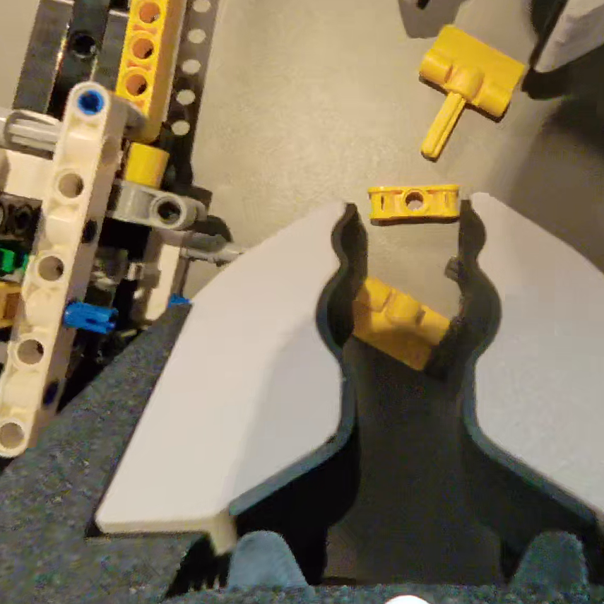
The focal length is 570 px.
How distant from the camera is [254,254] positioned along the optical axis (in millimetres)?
109

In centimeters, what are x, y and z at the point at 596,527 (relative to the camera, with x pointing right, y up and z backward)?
(3.3, -2.5, -6.0)

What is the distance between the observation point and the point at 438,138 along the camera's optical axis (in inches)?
5.39

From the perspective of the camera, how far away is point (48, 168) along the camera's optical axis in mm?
117

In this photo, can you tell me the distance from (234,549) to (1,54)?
0.472ft

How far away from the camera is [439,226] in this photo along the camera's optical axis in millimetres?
145

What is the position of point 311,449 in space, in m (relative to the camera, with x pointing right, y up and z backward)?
(0.002, -0.018, -0.073)

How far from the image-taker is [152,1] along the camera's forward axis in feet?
0.417

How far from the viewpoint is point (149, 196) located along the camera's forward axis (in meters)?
0.125

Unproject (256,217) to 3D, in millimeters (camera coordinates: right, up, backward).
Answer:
(-10, 23, -151)

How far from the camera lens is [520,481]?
0.066m

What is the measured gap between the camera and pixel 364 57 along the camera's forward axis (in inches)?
5.65

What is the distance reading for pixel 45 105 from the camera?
0.140 metres
